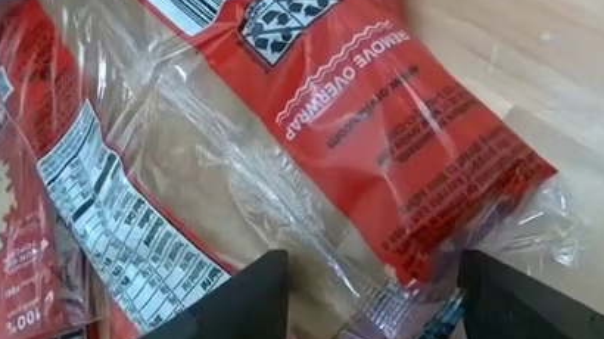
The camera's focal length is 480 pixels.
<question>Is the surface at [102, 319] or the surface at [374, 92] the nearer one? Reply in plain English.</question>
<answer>The surface at [374, 92] is closest.</answer>
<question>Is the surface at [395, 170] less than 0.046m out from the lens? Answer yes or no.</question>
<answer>No</answer>
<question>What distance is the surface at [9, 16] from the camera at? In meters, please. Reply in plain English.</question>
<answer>Roughly 0.186m.</answer>
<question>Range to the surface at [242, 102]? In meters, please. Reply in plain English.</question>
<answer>Close to 0.121m.</answer>
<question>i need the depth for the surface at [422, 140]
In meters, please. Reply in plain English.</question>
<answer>Approximately 0.095m.</answer>
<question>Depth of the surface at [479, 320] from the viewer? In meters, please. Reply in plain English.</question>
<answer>The depth is 0.089m.</answer>
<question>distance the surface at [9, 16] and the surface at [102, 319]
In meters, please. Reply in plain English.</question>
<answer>0.119m</answer>
